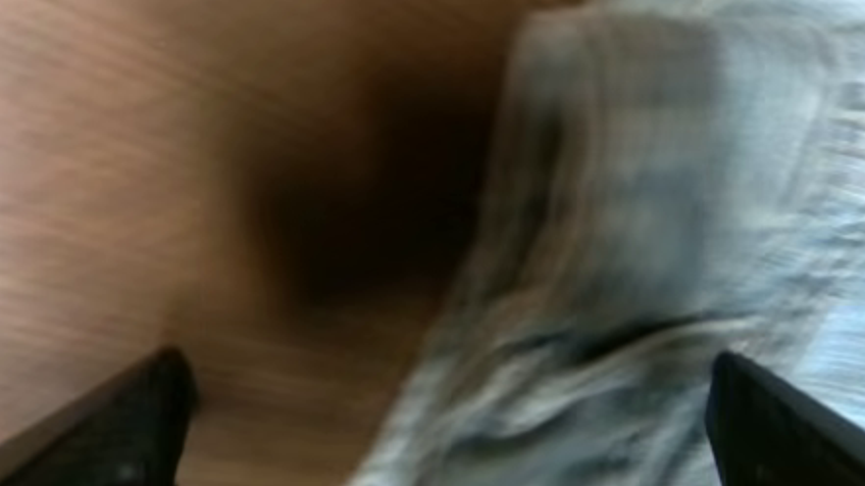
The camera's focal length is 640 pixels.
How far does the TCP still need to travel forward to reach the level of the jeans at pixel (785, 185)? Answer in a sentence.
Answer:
The fingertips would draw level with the jeans at pixel (785, 185) after a forward move of 36mm.
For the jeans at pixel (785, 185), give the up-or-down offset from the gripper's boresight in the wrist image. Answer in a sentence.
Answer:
Relative to where the jaws point in the wrist view, the jeans at pixel (785, 185) are 15mm up.
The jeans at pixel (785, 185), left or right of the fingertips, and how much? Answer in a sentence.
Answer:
With respect to the gripper tips, the lateral displacement of the jeans at pixel (785, 185) is 64mm right.
